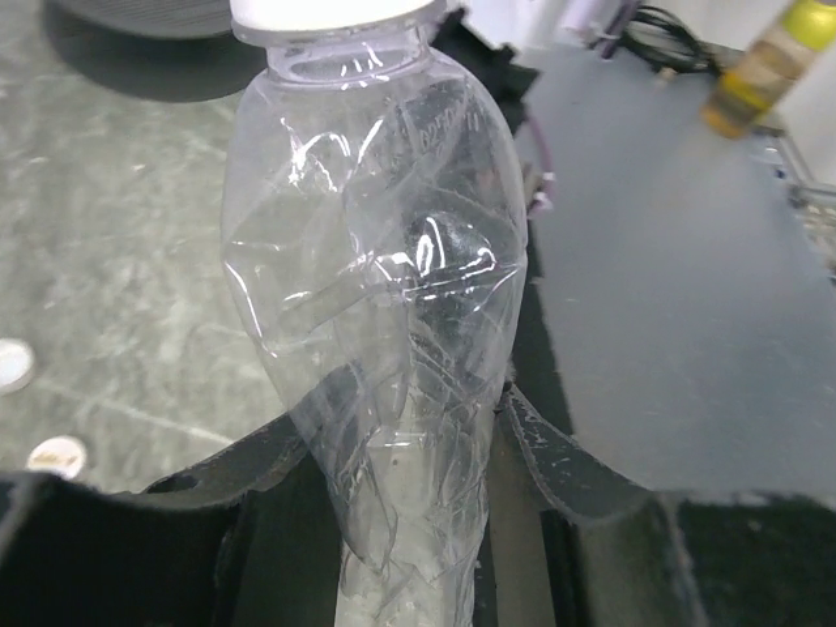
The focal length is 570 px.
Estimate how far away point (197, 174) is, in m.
0.461
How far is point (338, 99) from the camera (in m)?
0.083
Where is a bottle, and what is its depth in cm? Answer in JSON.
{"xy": [803, 32], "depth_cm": 62.2}
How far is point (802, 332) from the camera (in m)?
0.588
